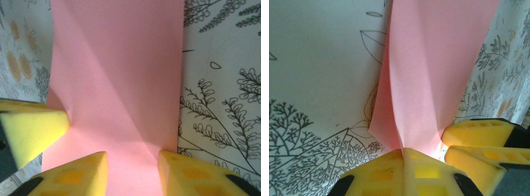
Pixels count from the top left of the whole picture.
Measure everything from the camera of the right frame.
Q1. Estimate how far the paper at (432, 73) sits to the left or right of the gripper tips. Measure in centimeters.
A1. right by 1.9 cm

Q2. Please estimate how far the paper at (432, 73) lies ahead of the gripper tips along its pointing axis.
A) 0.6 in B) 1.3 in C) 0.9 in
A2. B

